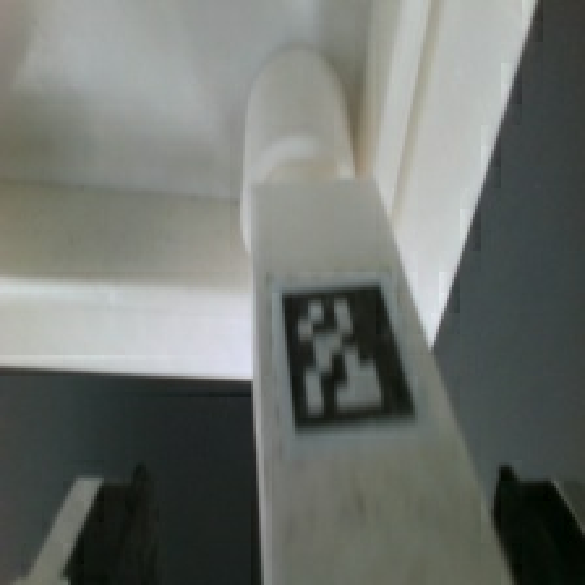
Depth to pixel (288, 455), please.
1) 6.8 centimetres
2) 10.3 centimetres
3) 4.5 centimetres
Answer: 1
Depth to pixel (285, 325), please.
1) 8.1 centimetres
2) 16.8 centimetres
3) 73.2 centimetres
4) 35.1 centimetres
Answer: 1
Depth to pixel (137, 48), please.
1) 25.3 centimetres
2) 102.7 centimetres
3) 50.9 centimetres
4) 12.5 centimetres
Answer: 4
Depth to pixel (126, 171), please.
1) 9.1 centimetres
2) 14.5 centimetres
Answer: 2
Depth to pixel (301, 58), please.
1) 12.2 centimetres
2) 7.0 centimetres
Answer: 1
